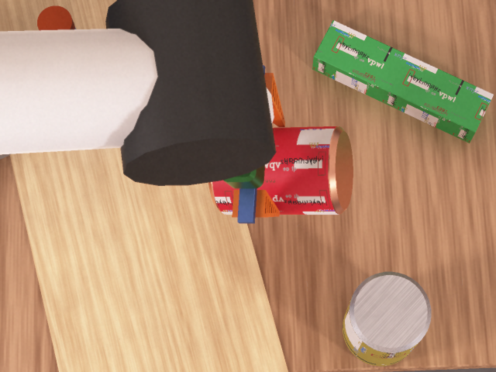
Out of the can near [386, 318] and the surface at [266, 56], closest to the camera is the can near [386, 318].
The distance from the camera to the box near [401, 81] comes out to 120 centimeters.
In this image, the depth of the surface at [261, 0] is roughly 127 centimeters.
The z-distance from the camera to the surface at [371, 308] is 107 centimeters.
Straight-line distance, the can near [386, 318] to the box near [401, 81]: 26 centimeters.
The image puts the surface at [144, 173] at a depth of 79 centimeters.
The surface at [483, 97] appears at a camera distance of 120 centimeters.
